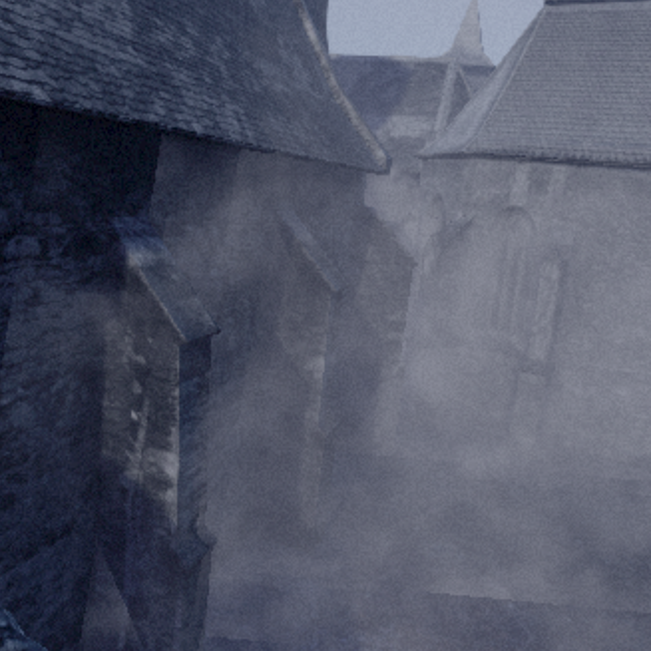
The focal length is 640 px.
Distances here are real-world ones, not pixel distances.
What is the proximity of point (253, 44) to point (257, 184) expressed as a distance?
2973 mm

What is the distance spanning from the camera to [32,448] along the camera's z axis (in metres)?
6.22

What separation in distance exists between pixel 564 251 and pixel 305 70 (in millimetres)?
7838

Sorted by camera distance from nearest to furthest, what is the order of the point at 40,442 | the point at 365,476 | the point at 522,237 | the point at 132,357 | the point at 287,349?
1. the point at 40,442
2. the point at 132,357
3. the point at 287,349
4. the point at 365,476
5. the point at 522,237

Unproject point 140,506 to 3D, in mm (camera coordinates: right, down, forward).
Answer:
(-2047, 1998, 7130)

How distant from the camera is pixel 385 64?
25889 mm

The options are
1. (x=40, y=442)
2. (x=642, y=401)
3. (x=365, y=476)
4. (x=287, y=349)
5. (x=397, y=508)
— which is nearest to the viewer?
(x=40, y=442)

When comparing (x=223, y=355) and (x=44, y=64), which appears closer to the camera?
(x=44, y=64)

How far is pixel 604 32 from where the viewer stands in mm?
17669

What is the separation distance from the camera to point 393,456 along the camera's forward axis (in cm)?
1597

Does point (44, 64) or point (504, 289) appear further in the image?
point (504, 289)

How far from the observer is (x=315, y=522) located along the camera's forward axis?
11426 mm

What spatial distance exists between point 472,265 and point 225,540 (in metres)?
10.7

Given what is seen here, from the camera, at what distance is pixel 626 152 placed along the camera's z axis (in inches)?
614

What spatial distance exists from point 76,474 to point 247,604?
4.40 meters

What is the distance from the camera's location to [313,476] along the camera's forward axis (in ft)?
36.8

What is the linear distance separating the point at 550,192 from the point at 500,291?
9.97 ft

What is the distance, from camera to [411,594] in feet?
35.0

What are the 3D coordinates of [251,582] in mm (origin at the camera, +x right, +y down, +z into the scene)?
(-1201, 4193, 10569)

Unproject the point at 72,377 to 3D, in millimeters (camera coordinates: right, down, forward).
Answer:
(-2592, 525, 6572)

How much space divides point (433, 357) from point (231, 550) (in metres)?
8.83

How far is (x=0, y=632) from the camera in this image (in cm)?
369

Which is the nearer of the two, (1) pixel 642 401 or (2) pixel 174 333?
(2) pixel 174 333
